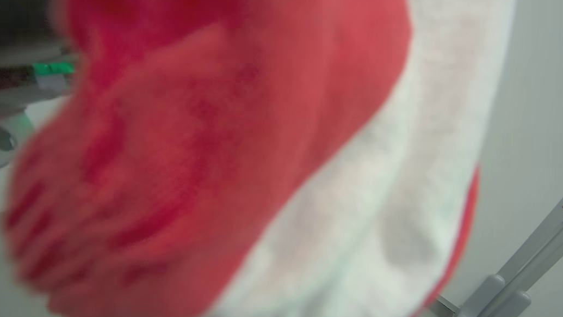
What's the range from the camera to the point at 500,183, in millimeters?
624 mm
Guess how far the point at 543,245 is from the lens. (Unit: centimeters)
59.1 cm
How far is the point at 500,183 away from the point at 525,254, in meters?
0.181 m
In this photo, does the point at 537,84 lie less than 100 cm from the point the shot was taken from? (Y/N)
Y
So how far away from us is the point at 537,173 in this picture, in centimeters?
57.8 cm
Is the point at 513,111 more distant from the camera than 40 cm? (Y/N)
Y
